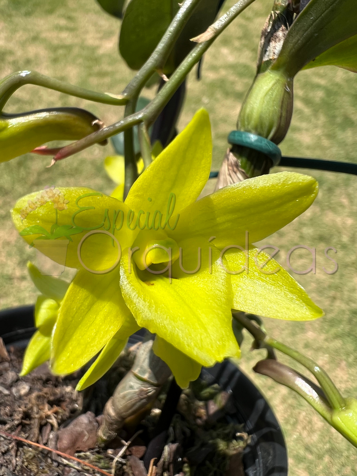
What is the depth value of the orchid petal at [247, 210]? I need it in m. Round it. 0.11 m
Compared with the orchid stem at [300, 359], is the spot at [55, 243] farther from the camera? no
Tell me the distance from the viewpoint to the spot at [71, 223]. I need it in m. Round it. 0.10 m
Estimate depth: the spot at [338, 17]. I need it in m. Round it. 0.11 m
